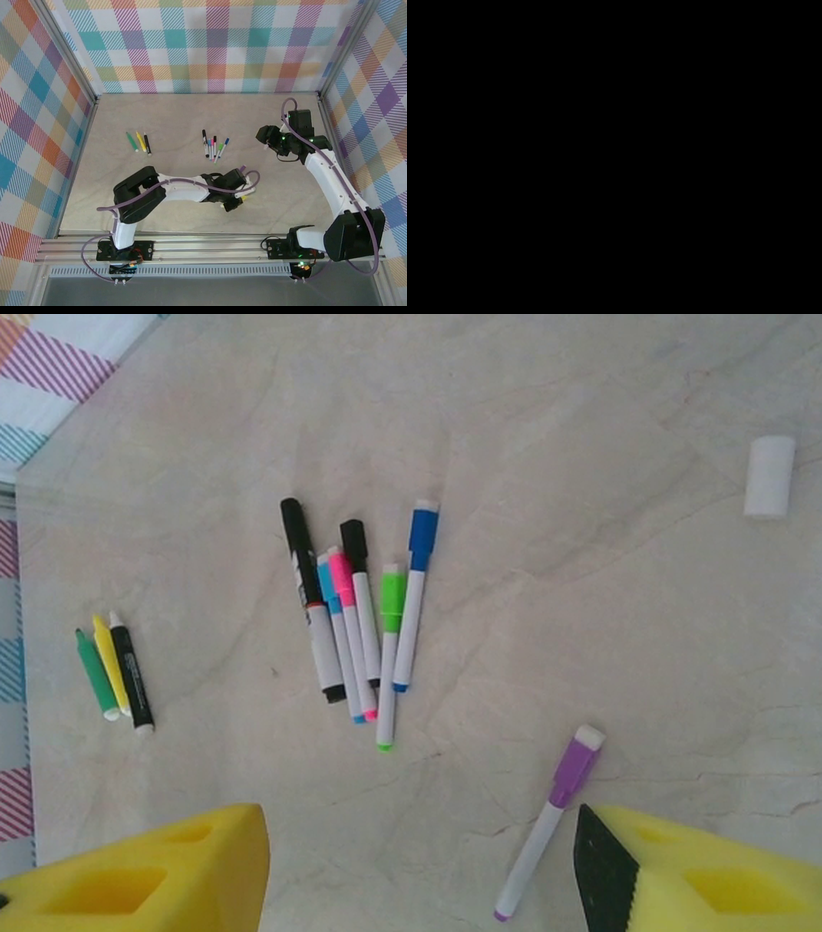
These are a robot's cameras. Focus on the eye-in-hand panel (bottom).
Please say if the short white stub seen at (772, 476) is on the left or right of the tool. right
How far is the short white stub seen at (772, 476) beyond where the jaws currently end, along the gripper axis (m)? 0.163
